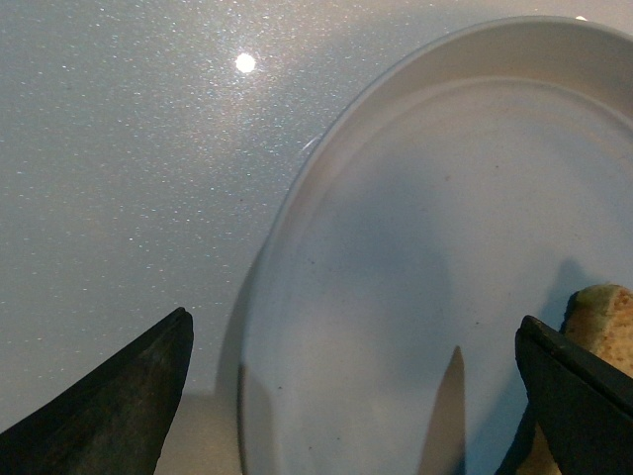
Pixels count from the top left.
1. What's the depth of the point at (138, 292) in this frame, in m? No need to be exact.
I'd say 0.11 m.
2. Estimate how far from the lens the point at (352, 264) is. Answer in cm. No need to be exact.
Its depth is about 11 cm.
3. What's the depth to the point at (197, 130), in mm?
117 mm.
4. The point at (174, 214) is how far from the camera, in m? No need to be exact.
It's 0.11 m away.
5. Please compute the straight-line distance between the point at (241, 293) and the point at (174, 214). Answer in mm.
About 30 mm apart.
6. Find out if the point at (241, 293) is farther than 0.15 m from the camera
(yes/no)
no
